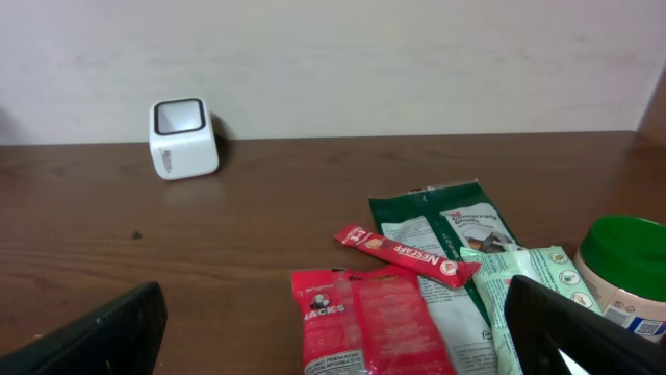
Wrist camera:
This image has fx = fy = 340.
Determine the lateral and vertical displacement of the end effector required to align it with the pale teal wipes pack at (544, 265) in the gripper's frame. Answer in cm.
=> 17.1 cm to the right, 9.7 cm down
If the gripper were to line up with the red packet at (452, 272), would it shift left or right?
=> right
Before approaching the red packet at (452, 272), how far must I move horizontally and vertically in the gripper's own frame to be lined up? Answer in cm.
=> 10.3 cm to the right, 11.4 cm down
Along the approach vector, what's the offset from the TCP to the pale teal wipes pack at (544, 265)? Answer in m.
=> 0.147 m
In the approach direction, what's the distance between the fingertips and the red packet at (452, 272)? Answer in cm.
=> 15.8 cm
